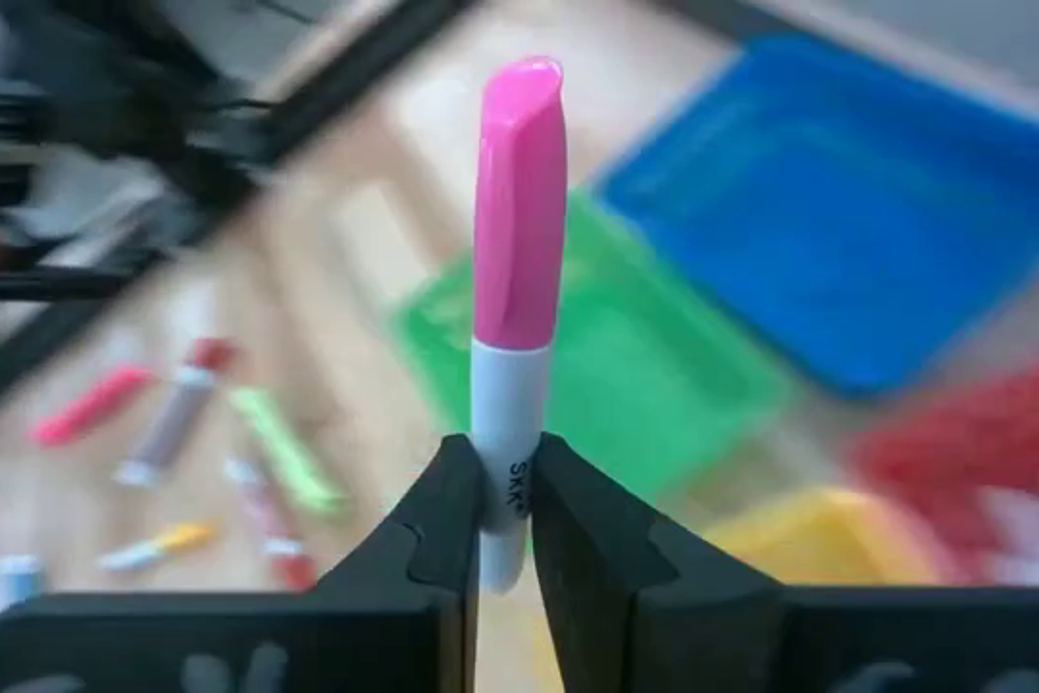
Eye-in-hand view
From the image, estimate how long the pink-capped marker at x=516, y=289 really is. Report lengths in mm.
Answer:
82 mm.
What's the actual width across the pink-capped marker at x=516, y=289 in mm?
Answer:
11 mm.
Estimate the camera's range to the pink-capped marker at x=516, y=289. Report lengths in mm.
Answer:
83 mm.
